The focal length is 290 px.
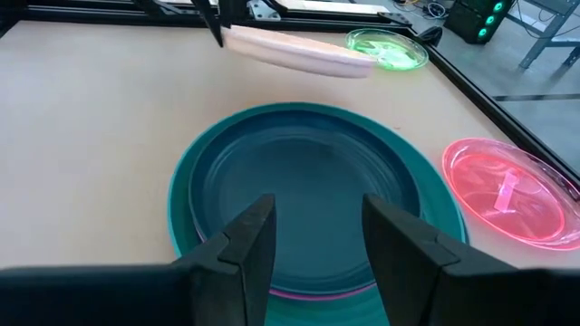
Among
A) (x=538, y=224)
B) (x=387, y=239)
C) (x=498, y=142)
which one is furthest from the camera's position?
(x=498, y=142)

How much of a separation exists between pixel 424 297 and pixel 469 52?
354.8 centimetres

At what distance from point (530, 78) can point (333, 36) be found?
298.1cm

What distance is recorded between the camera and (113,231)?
0.25m

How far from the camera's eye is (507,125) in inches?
16.96

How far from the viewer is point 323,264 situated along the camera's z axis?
237mm

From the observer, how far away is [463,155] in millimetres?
377

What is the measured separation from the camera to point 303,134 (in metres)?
0.33

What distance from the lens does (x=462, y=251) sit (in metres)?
0.07

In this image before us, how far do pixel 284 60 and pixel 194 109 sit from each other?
0.14 meters

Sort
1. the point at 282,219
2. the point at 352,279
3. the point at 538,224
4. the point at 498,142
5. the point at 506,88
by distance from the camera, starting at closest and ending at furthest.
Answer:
the point at 352,279 → the point at 282,219 → the point at 538,224 → the point at 498,142 → the point at 506,88

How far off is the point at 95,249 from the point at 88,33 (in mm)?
424

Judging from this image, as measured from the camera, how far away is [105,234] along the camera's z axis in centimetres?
24.8

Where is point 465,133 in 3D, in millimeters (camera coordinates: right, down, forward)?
(247, -44, 414)

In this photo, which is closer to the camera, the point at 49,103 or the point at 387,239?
the point at 387,239

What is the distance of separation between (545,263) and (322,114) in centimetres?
26.3

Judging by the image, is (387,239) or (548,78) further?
(548,78)

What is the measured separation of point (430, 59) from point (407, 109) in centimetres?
20.1

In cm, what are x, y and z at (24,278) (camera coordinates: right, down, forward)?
(-3.2, 1.4, 3.5)

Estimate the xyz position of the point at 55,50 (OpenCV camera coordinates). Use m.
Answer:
(-0.357, -0.174, 0.443)

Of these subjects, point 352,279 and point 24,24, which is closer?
point 352,279

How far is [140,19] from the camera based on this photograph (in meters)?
0.53

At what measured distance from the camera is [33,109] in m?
0.35
